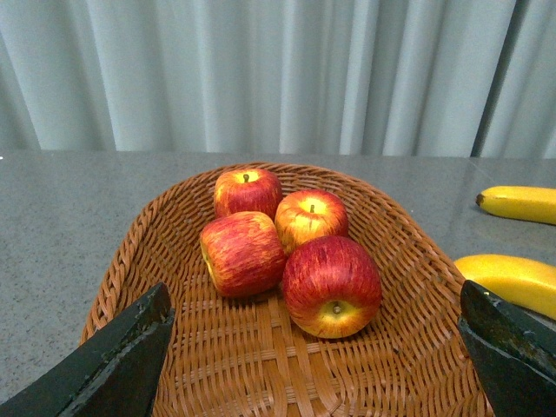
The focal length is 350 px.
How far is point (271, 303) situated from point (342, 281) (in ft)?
0.289

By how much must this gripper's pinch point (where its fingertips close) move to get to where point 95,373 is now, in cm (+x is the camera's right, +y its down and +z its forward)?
(-4.4, 0.9, -3.6)

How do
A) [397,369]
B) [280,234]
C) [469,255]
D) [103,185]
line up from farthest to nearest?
[103,185], [469,255], [280,234], [397,369]

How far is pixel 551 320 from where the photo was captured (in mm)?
292

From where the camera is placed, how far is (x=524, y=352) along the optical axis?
2.90 inches

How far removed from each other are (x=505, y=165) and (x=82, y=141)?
766mm

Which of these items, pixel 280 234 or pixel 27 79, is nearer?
pixel 280 234

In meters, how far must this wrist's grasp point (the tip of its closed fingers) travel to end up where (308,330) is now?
0.154

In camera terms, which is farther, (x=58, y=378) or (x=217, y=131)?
(x=217, y=131)

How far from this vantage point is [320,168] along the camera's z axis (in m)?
0.388

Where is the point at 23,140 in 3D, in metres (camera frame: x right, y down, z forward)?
(-0.486, -0.140, 0.656)

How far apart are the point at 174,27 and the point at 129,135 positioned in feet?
0.650

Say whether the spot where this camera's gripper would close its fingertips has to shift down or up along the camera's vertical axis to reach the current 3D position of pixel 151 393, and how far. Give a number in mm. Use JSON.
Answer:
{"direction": "down", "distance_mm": 24}

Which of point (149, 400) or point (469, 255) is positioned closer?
point (149, 400)

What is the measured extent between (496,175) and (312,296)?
0.482 metres

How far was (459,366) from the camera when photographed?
7.95 inches

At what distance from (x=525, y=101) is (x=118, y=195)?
2.191 feet

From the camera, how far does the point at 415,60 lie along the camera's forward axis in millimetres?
555

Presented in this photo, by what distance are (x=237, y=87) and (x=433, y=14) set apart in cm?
32.7

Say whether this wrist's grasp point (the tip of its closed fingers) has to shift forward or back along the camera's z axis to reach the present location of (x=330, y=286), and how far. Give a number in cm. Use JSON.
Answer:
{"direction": "forward", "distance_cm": 11.9}

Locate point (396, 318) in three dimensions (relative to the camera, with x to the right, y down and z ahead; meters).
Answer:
(0.090, 0.080, 0.262)

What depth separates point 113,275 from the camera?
0.234 meters

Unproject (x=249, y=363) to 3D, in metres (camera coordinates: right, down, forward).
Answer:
(-0.019, 0.103, 0.238)

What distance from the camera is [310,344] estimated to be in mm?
251

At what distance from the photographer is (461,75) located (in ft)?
1.849

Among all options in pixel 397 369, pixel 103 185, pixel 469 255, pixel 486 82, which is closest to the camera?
pixel 397 369

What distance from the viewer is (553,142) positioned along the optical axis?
0.612m
